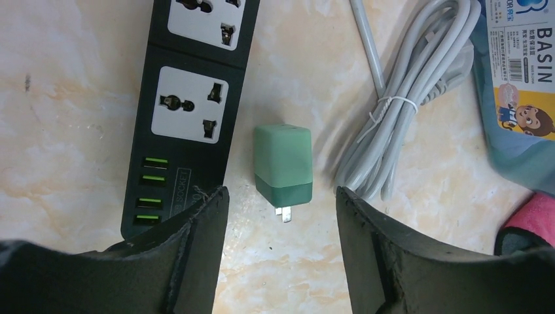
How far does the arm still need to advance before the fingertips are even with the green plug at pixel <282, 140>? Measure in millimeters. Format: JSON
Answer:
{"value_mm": 28}
